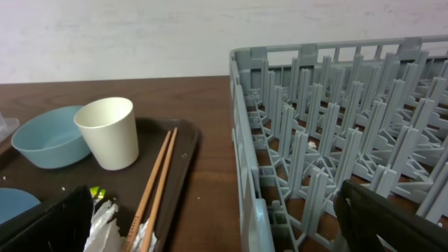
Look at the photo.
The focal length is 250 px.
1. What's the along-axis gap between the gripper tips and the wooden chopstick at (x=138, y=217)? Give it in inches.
~5.0 in
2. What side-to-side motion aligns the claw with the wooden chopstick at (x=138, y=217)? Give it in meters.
left 0.080 m
